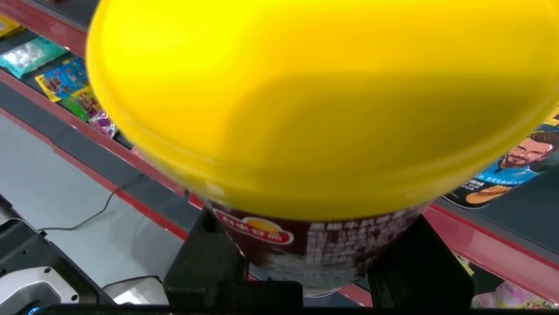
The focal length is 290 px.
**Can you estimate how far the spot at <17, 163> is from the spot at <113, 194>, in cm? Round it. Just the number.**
48

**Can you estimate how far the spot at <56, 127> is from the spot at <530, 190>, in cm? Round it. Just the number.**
159

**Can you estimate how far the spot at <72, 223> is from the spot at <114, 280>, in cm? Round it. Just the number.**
31

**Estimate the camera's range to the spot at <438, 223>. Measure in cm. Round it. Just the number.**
29

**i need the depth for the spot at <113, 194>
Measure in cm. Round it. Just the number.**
124

